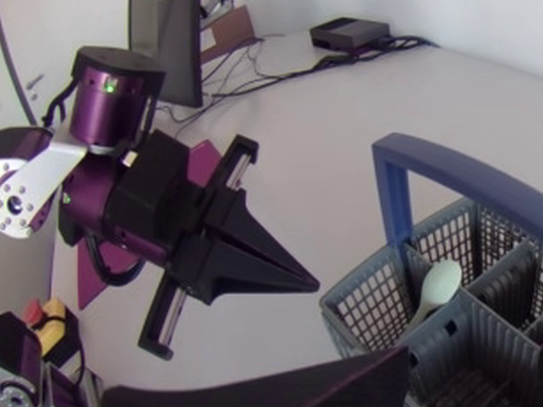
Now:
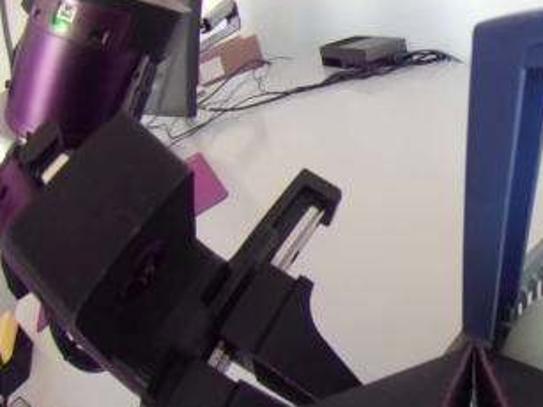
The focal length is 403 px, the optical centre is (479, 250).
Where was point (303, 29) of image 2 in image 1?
[293, 7]
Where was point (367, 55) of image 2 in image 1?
[353, 41]
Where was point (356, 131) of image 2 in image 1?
[345, 123]
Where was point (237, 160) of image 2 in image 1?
hidden
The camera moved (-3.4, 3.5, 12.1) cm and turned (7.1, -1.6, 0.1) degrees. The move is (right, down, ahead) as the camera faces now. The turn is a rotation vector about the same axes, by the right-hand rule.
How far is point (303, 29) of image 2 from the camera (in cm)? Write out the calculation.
Same point in image 1: (293, 7)
Lens distortion: too large to triangulate
Depth by eye ≈ 122.3 cm
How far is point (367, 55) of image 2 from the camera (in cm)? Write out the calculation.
Same point in image 1: (353, 41)
Lens distortion: too large to triangulate
Depth by eye ≈ 79.1 cm
